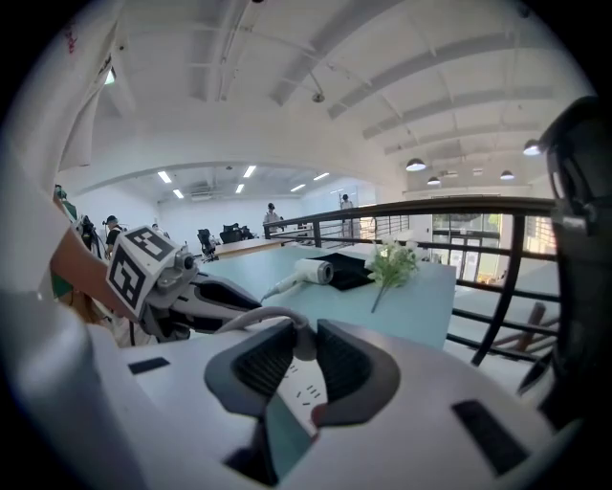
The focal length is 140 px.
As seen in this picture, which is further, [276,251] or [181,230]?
[181,230]

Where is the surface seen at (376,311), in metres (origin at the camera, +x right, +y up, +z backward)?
(0.148, -0.139, -0.282)

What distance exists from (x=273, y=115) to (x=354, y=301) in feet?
11.627

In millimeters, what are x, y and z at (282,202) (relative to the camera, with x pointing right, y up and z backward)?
(-1015, 1798, -5608)

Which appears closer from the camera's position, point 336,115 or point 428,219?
point 336,115

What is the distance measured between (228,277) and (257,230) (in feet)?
18.608

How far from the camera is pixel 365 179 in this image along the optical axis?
164.04 inches

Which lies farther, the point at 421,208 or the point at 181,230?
the point at 181,230

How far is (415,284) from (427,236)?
739.8 centimetres

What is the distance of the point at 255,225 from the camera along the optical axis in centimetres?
586.7

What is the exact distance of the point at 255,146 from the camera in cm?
226.6

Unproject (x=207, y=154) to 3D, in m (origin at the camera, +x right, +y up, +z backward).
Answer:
(-1.649, 1.517, -1.846)

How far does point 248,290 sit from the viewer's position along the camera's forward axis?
45.9cm

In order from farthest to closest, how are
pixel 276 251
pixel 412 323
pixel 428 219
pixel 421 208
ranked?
pixel 428 219 → pixel 276 251 → pixel 421 208 → pixel 412 323

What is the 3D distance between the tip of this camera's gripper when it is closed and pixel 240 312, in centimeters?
8.9

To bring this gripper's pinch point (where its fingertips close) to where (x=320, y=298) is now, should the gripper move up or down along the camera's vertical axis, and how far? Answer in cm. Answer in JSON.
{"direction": "down", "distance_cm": 8.0}

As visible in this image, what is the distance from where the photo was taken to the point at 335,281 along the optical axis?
1.421 feet

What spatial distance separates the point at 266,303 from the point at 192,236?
661.9cm

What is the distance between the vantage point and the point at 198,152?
1.765m

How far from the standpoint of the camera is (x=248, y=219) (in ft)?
18.817

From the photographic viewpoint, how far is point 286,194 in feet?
18.863

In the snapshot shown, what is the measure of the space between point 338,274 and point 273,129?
3.192m

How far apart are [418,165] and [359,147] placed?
72.75 inches

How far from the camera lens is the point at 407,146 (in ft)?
12.468

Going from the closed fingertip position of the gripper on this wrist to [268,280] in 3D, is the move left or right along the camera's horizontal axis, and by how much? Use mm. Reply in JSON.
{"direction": "left", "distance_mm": 142}

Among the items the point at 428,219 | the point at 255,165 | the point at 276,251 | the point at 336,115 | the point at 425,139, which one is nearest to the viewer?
the point at 276,251

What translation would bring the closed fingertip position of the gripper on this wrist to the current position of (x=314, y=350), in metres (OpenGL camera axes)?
(0.012, -0.024, 0.013)
